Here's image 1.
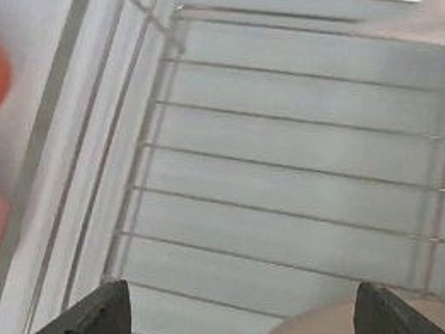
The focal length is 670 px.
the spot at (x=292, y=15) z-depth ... 46 centimeters.
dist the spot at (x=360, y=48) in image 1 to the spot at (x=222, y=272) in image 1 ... 17 centimeters.
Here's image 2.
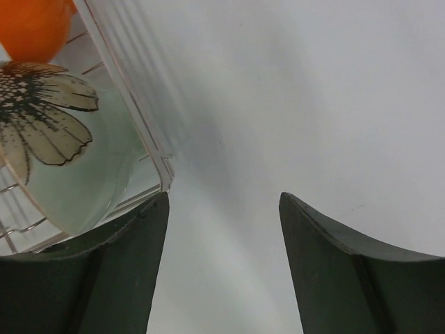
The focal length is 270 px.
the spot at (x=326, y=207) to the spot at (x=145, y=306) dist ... 20 centimeters.
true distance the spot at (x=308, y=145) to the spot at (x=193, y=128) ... 11 centimeters.
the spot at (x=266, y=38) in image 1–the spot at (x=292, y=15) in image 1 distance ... 2 centimeters.
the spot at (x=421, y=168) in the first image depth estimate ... 40 centimeters.
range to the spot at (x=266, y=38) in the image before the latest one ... 46 centimeters.
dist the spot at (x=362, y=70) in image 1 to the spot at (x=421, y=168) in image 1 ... 8 centimeters.
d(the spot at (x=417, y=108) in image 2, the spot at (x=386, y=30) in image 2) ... 8 centimeters.
